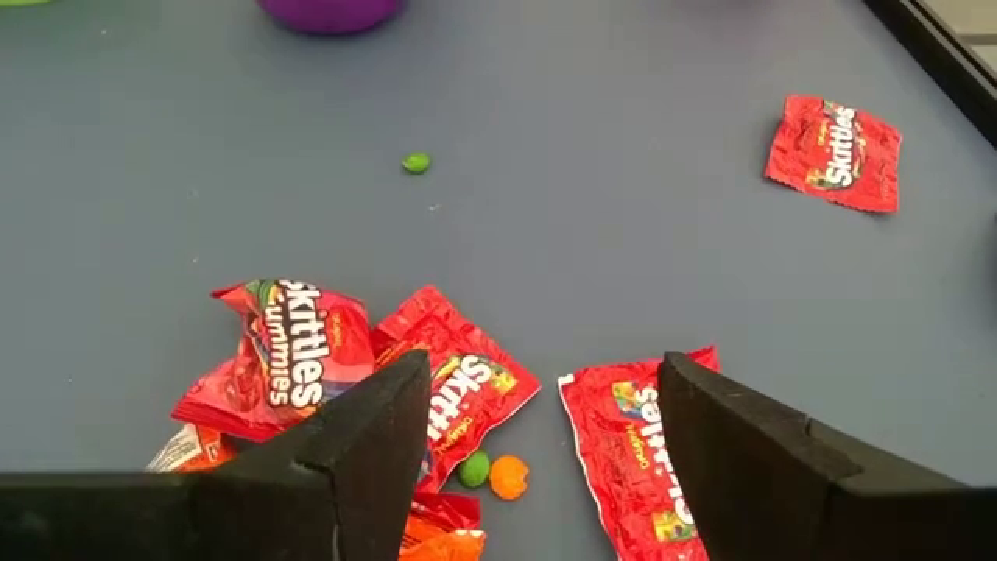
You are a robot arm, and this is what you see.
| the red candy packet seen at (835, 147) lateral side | right |
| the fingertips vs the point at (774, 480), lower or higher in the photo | higher |
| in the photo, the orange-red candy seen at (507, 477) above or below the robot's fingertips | below |
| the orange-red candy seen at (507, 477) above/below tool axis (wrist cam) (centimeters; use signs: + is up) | -9 |
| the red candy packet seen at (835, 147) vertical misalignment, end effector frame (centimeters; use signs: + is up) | +3 |
